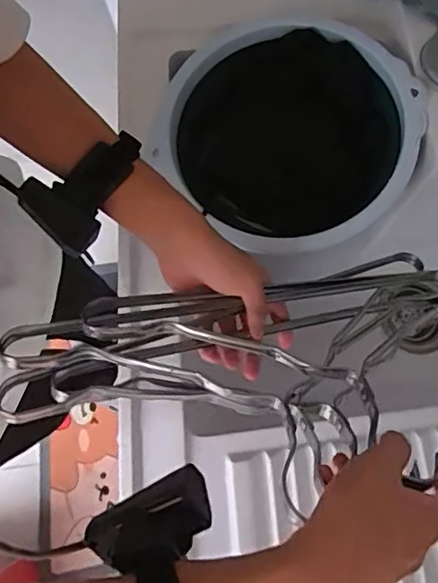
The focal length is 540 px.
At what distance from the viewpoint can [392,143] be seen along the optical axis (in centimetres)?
56.9

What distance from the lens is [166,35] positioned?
0.637 m

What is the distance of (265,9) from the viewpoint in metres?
0.613

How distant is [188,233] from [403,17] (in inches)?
15.19

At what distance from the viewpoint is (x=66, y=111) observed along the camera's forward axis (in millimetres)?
429

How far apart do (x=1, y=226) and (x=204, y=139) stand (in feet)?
0.802

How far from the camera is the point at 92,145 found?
1.442 ft

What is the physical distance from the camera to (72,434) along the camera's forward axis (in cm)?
142.9

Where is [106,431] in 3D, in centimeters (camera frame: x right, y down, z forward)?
(-25.8, 30.4, 142.8)

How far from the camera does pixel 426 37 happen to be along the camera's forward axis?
579mm

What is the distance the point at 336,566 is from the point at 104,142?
1.074ft

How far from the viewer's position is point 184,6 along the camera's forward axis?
2.051 feet

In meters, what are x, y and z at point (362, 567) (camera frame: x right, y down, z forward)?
(0.078, 0.139, 0.322)

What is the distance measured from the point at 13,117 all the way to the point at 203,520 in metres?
0.320

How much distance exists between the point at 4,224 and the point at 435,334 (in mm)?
567

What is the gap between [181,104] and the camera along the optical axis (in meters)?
0.639

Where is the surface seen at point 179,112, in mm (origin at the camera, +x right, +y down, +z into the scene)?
(-48, -223, 640)
